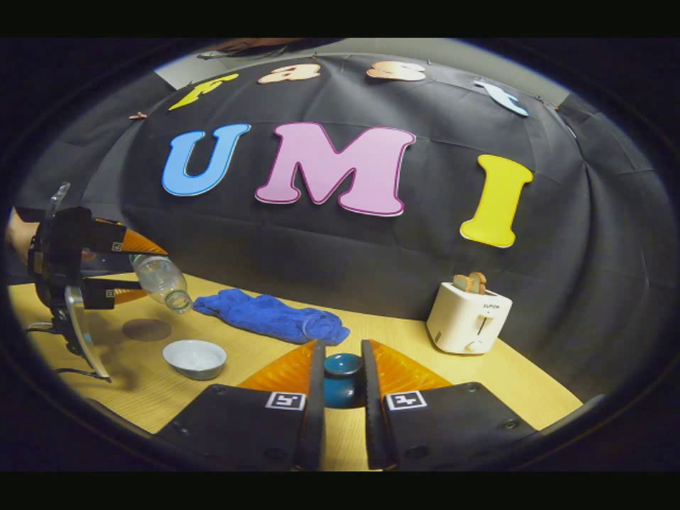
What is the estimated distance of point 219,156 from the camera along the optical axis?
1.623ft

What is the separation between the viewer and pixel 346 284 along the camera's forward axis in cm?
56.1

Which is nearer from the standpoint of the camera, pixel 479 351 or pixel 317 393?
pixel 317 393

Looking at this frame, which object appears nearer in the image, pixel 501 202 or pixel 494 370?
pixel 494 370

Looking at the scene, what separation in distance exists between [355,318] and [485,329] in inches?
12.89

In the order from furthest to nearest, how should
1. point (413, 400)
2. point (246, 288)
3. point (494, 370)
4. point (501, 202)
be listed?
point (246, 288) > point (501, 202) > point (494, 370) > point (413, 400)

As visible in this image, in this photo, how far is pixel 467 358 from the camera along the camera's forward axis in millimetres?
348

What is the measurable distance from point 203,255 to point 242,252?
166 mm

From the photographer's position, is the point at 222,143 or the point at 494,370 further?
the point at 222,143

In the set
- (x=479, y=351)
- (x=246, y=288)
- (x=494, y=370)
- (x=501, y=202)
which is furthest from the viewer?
(x=246, y=288)

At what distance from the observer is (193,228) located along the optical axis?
56.8 cm

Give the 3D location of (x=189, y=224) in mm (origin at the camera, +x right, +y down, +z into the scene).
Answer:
(-498, -127, 567)

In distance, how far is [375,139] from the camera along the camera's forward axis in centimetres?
46.1

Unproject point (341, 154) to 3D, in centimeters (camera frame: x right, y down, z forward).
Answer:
(0.2, -28.8, 47.7)

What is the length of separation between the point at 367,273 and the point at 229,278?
41.9 centimetres

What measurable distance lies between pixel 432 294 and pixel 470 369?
275 mm

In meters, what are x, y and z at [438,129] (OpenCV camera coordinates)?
(0.266, -0.402, 0.433)

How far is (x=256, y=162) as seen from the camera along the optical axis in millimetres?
497

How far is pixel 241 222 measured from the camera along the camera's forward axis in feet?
1.790

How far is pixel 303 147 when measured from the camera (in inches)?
18.84

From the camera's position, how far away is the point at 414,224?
50.5cm

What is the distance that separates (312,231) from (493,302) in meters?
0.460

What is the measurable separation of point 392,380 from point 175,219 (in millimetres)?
812
